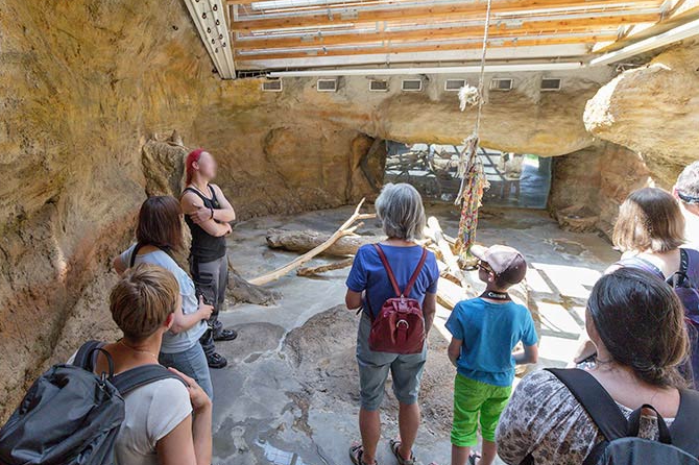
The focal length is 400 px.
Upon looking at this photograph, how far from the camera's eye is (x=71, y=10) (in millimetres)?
2402

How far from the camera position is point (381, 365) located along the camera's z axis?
199 centimetres

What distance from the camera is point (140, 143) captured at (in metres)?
4.32

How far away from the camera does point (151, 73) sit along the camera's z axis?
4.89m

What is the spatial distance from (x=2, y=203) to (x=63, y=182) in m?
0.55

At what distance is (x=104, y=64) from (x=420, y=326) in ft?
9.97

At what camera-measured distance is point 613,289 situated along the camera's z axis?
3.46 ft

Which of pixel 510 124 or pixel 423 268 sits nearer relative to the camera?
pixel 423 268

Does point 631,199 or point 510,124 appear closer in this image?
point 631,199

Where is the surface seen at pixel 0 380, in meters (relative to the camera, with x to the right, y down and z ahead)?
(-1.72, 0.73, 1.92)

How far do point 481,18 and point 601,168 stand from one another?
6.46 metres

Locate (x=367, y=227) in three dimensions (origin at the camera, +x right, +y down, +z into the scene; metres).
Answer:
(0.45, -0.11, 9.99)

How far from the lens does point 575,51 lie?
260 inches

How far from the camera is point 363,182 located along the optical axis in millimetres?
12092

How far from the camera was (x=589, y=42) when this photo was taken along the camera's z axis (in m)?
6.32

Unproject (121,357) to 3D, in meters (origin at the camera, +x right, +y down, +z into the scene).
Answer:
(-0.68, 0.37, 1.18)

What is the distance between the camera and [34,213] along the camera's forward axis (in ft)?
7.82

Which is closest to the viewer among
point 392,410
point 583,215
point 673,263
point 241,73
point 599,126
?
point 673,263

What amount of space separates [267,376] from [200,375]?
44.6 inches

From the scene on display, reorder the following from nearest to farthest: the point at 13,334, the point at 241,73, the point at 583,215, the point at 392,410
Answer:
1. the point at 13,334
2. the point at 392,410
3. the point at 241,73
4. the point at 583,215

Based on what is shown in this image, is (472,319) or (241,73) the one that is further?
(241,73)

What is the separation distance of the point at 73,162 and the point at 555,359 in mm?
4549

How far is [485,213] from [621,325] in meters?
11.1
